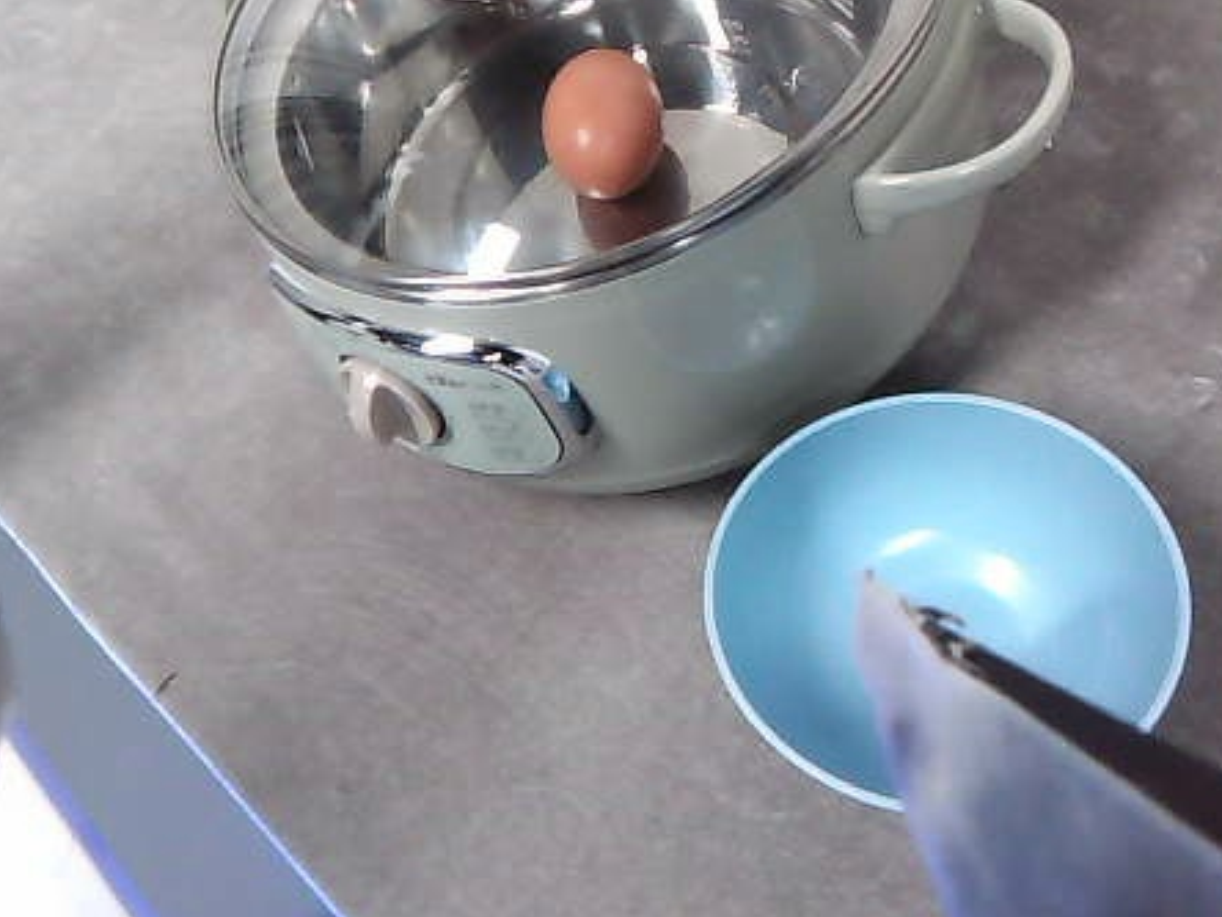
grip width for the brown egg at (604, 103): 1.6 in
